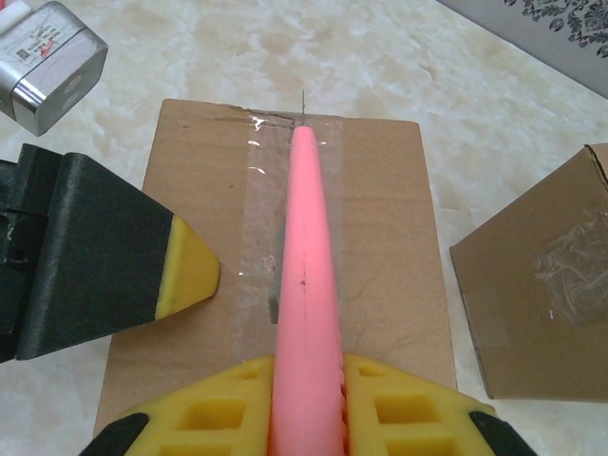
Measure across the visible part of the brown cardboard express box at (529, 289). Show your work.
Physical size ≈ 14.3 cm
Edge pixels: (529, 190), (529, 397)
Apparent size = 397 − 190 = 207 px
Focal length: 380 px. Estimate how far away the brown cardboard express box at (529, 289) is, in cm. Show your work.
Depth = focal length × physical size ÷ apparent size = 380 × 14.3 ÷ 207 = 26.3 cm
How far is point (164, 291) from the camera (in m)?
0.12
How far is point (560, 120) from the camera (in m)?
0.43
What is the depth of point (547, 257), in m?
0.23
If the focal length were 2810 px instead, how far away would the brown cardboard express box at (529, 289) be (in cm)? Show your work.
Depth = focal length × physical size ÷ apparent size = 2810 × 14.3 ÷ 207 = 194.1 cm
